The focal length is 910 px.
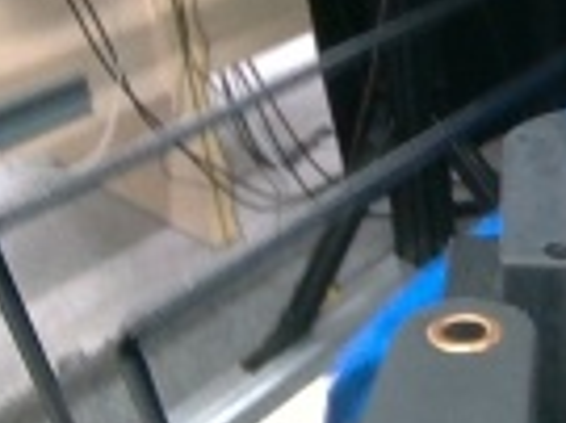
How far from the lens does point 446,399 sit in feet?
0.210

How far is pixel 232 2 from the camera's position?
5.090 ft

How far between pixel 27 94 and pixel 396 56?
1.721 feet

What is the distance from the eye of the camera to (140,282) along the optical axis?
1696mm

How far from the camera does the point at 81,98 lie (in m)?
1.465

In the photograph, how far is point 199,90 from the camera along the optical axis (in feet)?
5.149

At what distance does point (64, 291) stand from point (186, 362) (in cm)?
31.4

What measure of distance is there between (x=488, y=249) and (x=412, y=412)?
0.106 ft

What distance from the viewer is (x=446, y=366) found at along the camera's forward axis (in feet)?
0.221

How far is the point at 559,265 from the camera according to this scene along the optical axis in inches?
2.97

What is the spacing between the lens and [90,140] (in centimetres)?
151.2

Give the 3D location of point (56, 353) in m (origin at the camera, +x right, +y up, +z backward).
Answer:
(-0.336, -0.219, -1.579)

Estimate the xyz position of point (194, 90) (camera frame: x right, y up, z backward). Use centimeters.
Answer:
(-13.5, 20.1, -156.6)

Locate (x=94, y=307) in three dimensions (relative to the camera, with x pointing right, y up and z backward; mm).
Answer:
(-296, -156, -1658)

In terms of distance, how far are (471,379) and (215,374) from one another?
1.428 m

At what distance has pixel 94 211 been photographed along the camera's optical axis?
1.924 metres
